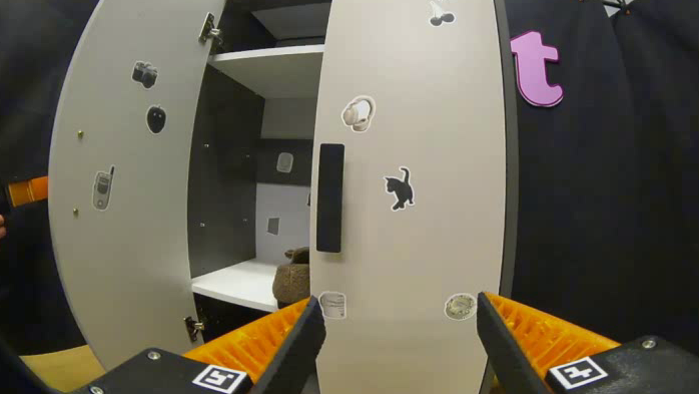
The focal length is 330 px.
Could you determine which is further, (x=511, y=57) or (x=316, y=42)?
(x=316, y=42)

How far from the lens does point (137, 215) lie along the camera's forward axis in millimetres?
386

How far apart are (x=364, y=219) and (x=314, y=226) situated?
0.07 m

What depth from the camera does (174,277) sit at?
465 millimetres

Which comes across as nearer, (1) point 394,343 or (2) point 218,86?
(1) point 394,343

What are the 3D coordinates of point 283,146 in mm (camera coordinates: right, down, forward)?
(-162, -134, 760)

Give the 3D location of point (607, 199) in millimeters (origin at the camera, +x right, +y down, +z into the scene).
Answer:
(759, 43, 727)

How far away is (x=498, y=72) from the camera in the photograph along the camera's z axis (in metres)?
0.36

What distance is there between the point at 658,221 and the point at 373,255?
0.89 m

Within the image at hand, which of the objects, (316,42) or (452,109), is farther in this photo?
(316,42)

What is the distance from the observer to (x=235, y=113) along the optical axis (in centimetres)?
63.9

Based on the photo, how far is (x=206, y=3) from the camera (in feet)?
1.41

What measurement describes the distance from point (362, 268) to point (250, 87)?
521 millimetres

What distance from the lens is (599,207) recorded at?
28.98 inches

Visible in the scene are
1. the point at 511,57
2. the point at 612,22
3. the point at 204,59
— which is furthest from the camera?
the point at 612,22

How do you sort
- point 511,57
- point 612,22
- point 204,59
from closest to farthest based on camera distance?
point 511,57
point 204,59
point 612,22

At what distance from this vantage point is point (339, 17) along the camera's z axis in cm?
41.6

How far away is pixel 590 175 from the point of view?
749 millimetres

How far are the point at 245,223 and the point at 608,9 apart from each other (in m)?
1.53

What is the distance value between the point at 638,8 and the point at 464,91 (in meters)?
1.05

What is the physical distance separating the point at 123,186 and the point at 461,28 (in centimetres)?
54.0

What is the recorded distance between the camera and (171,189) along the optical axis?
46.0cm

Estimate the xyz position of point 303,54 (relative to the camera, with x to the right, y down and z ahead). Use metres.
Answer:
(-0.083, -0.264, 0.481)
